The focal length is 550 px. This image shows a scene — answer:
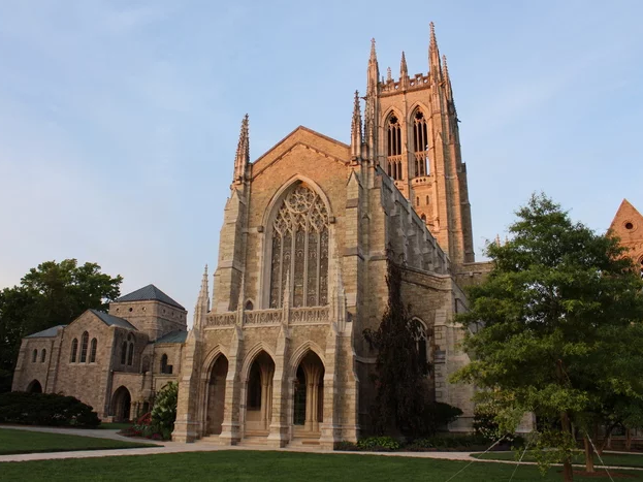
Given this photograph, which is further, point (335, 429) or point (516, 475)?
point (335, 429)

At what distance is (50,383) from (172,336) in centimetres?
946

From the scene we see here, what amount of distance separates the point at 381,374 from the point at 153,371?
2541 centimetres

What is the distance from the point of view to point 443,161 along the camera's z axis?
169 ft

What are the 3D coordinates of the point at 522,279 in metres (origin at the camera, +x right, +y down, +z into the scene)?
(4.33, 0.82, 11.92)

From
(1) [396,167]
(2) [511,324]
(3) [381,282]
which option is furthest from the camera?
(1) [396,167]

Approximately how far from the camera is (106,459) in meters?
13.8

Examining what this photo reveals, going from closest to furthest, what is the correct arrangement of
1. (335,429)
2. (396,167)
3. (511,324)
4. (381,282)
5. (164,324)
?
(511,324), (335,429), (381,282), (164,324), (396,167)

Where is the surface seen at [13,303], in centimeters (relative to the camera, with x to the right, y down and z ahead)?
(-2869, 587, 5033)

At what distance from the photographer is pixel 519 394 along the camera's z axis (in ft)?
38.5

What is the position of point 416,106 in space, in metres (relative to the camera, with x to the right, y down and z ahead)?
(9.74, -13.79, 56.54)

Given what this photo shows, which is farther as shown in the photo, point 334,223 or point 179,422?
point 334,223

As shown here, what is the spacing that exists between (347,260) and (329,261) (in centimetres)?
144

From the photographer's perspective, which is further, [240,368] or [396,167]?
[396,167]

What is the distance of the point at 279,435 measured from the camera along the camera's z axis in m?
20.7

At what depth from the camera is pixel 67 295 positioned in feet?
174

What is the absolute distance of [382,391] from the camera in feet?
72.0

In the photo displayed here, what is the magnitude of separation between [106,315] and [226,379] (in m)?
22.8

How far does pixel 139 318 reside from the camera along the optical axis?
4464cm

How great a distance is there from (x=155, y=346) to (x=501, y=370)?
3549 centimetres

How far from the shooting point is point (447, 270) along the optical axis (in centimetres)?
4322

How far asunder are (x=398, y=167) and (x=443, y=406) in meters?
35.8

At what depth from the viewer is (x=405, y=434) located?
21865mm
